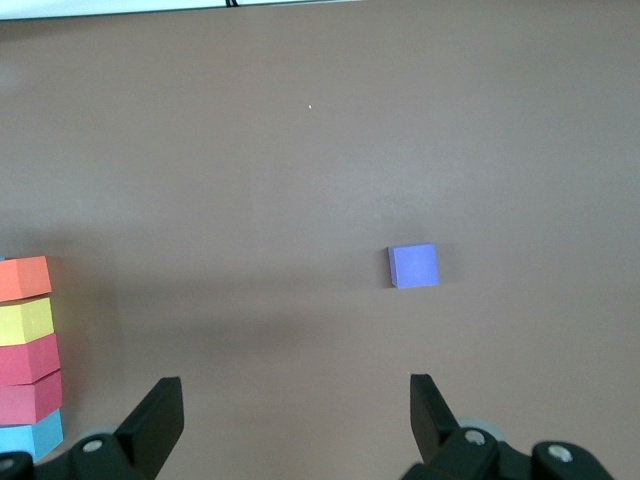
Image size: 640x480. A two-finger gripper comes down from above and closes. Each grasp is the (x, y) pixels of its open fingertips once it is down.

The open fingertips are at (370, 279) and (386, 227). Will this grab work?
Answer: No

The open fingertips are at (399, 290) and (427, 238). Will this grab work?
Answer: Yes

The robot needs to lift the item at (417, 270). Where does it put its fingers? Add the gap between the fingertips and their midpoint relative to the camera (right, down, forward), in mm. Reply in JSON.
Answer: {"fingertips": [[384, 267], [438, 261]], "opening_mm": 82, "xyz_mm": [136, 35, 589]}

